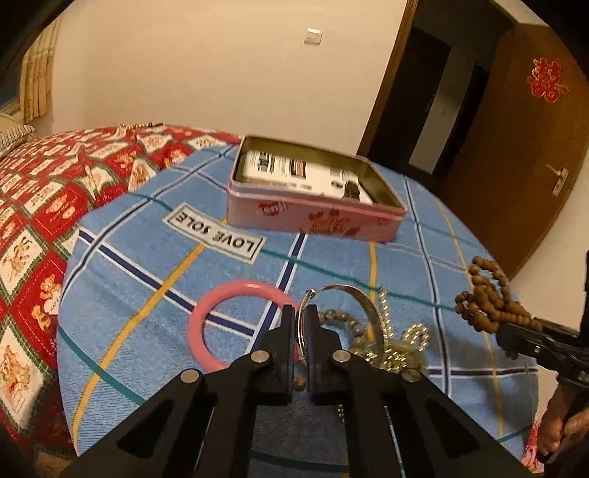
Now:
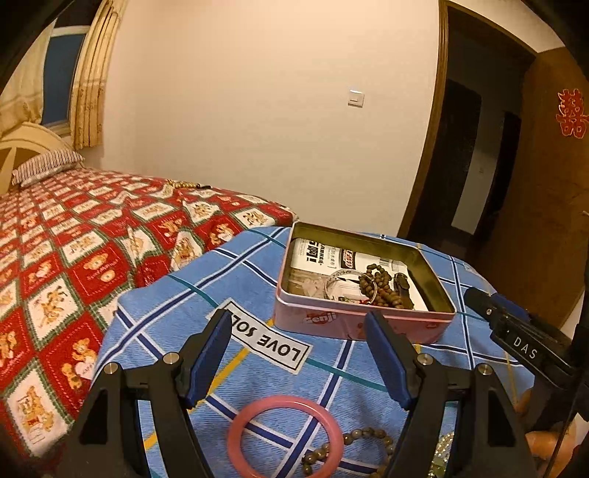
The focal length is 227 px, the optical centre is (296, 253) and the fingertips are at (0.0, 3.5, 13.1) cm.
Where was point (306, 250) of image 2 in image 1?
[257, 161]
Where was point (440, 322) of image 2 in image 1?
[391, 219]
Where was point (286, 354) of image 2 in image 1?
[241, 246]
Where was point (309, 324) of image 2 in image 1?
[262, 216]
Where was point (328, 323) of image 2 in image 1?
[280, 214]
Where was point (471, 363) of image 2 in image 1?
[428, 266]
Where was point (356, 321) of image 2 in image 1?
[307, 211]
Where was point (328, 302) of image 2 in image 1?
[278, 192]
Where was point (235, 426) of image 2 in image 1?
[194, 317]
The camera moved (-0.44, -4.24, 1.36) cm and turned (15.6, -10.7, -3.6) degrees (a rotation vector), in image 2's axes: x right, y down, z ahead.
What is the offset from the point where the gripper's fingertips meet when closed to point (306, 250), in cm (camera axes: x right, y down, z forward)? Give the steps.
In image 1: (257, 161)
Lens distortion: too large to triangulate
Estimated depth ≈ 32.3 cm
Right of the camera = (x − centre x) × depth / focal length = (306 − 296) × 32.3 / 227 = 1.4 cm
Down from the camera = (y − centre y) × depth / focal length = (250 − 253) × 32.3 / 227 = -0.4 cm
Offset = (right, down, depth) − fingertips = (1.4, -0.4, 32.3) − (0.0, 3.5, 13.1) = (1.4, -3.9, 19.2) cm
Between the fingers? no
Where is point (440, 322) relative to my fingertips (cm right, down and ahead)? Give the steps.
In image 1: (391, 219)
Lens distortion: too large to triangulate
Estimated depth ≈ 19.6 cm
Right of the camera ≈ 15.2 cm
Down from the camera ≈ 7.3 cm
Offset = (right, down, depth) − fingertips = (15.2, 7.3, 19.6) − (0.0, 3.5, 13.1) = (15.2, 3.8, 6.5) cm
Between the fingers? no
